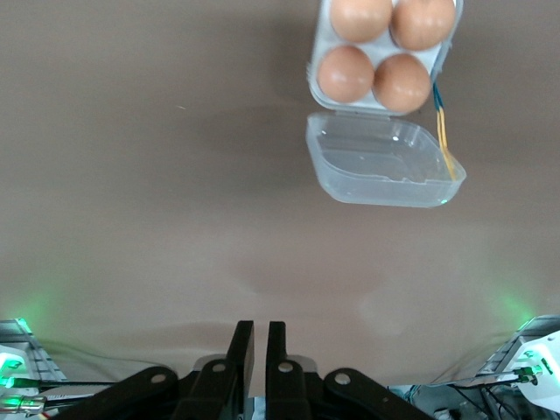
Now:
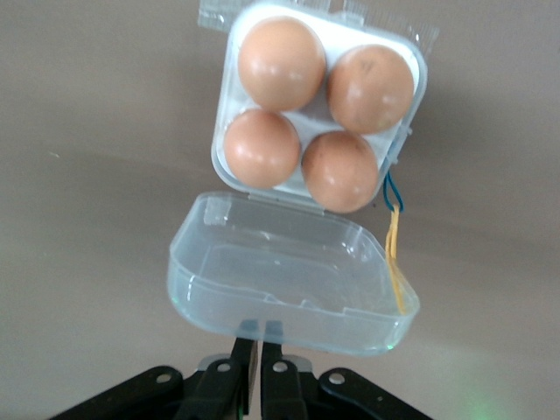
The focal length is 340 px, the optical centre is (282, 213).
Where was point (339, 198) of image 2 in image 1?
[405, 101]
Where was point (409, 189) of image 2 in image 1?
[446, 95]
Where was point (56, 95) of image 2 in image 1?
[183, 60]
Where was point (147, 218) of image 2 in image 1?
[248, 149]
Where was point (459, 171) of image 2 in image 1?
[485, 74]
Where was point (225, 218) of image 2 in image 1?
[322, 131]
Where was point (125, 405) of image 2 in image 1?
on the gripper
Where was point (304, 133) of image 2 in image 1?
[374, 59]
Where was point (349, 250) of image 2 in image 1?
[410, 144]
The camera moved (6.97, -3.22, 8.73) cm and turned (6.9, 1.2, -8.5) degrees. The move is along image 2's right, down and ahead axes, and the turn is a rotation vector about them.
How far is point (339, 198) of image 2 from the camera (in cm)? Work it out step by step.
Match in image 1: (405, 101)
Lens distortion: small
Corrected for the turn = (405, 101) rotated by (-6.9, -1.2, 8.5) degrees = (405, 163)
Shift in x = 405 - 339 = 66 px
Pixels from centre = 405 - 282 = 123 px
Depth = (focal length * move right - pixels from centre * move ahead) / shift = (340 * 6.97 - 123 * 8.73) / 66 = (2369.8 - 1073.79) / 66 = 1296.01 / 66 = 19.6 cm
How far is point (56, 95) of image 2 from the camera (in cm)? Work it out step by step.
Match in image 1: (183, 60)
Lens distortion: small
Corrected for the turn = (183, 60) rotated by (-6.9, -1.2, 8.5) degrees = (200, 93)
Shift in x = 200 - 56 = 144 px
Pixels from centre = 200 - 282 = -82 px
Depth = (focal length * move right - pixels from centre * move ahead) / shift = (340 * 6.97 - (-82) * 8.73) / 144 = (2369.8 - (-715.86)) / 144 = 3085.66 / 144 = 21.4 cm
